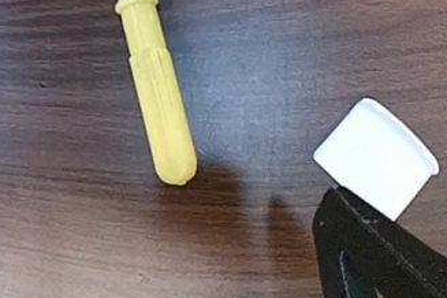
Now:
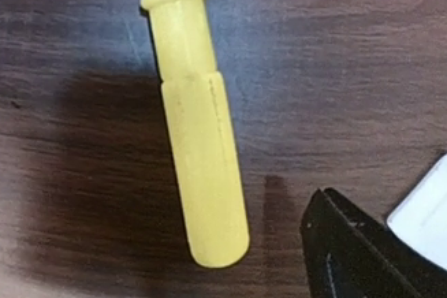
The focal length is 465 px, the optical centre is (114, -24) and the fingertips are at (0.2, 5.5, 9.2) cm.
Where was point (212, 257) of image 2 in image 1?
[170, 172]
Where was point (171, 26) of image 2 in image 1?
[133, 21]
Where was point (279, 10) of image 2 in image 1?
[212, 8]
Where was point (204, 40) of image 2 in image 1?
[154, 27]
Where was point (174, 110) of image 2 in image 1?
[137, 72]
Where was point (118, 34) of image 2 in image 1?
[107, 34]
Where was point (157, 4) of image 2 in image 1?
[124, 8]
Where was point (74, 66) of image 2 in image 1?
[79, 56]
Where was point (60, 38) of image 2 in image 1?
[70, 40]
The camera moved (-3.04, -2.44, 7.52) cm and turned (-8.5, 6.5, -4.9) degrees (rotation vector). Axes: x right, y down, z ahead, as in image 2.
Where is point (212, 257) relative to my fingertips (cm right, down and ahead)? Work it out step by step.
Same point in image 1: (170, 172)
Lens distortion: too large to triangulate
Estimated depth ≈ 10.9 cm
Right of the camera ≈ 2.7 cm
Down from the camera ≈ 7.7 cm
From the fingertips = (right, down, depth) - fingertips = (2.7, 7.7, 10.9) - (0.2, 5.5, 9.2) = (2.5, 2.2, 1.7) cm
Between the fingers? no
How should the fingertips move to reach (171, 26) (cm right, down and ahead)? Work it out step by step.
Same point in image 1: (133, 21)
Lens distortion: small
Corrected for the turn = (133, 21) rotated by (8.5, -6.5, 4.9) degrees = (79, -49)
Disparity in x = 79 - 171 = -92 px
Pixels from centre = 79 - 114 = -35 px
Depth = (focal length × move right - pixels from centre × move ahead) / disparity = (465 × (-3.04) - (-35) × 7.52) / (-92) = (-1413.6 - (-263.2)) / (-92) = -1150.4 / (-92) = 12.5 cm
Right of the camera = (x - centre x) × depth / focal length = (171 - 114) × 12.5 / 465 = 1.5 cm
Down from the camera = (y - centre y) × depth / focal length = (26 - (-24)) × 12.5 / 465 = 1.3 cm
From the fingertips = (right, down, depth) - fingertips = (1.5, 1.3, 12.5) - (0.2, 5.5, 9.2) = (1.3, -4.2, 3.3) cm
Between the fingers? no
